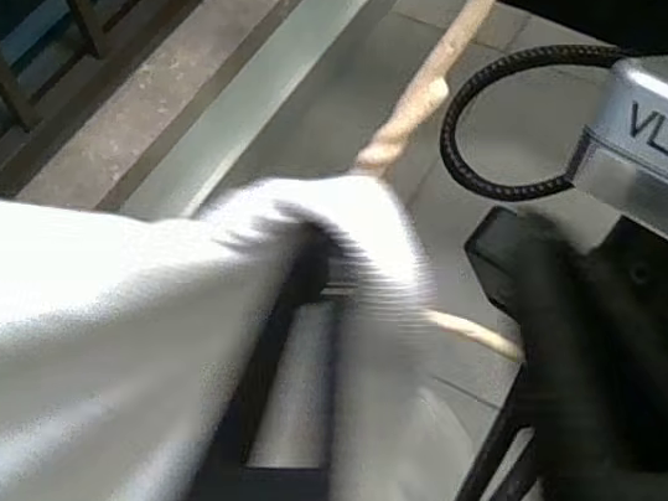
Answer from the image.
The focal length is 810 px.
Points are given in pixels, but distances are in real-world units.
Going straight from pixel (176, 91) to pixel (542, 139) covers 0.601 m.
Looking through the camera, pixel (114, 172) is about 0.983 m away.
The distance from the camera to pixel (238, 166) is 1.257 m.
